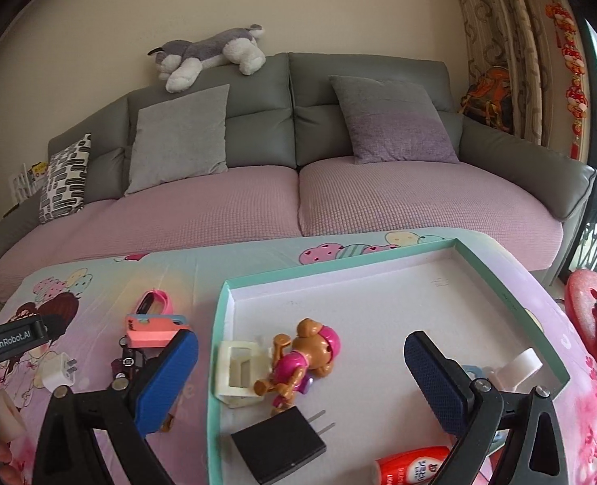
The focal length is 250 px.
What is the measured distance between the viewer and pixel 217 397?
0.151m

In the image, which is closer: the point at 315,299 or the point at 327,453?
the point at 327,453

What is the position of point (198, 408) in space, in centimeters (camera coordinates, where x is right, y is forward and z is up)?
(-8.6, 16.4, -13.9)

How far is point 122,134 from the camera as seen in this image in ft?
2.981

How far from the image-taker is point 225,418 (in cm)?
15.5

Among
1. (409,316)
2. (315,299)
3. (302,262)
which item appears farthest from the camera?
(302,262)

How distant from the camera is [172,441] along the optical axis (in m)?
0.134

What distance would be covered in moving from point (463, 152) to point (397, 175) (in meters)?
0.568

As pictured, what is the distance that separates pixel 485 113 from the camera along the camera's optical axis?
2.776ft

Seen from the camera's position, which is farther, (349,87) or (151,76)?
(151,76)

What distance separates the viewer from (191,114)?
762 mm

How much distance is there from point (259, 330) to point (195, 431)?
0.119 m

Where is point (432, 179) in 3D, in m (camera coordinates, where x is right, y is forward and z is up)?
(0.351, 0.574, 0.170)

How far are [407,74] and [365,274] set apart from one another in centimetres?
103.9

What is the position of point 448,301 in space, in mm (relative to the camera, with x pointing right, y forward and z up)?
(163, 229, -62)

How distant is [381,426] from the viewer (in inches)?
5.45

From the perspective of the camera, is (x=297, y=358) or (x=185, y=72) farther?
(x=185, y=72)

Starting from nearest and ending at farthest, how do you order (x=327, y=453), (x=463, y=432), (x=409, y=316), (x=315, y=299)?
(x=463, y=432)
(x=327, y=453)
(x=409, y=316)
(x=315, y=299)

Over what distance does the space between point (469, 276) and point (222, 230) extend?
412mm

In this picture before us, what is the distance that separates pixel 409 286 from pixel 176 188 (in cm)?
68.8

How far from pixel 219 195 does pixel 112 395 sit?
583mm

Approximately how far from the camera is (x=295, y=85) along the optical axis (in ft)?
2.974

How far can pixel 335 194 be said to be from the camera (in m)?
0.534
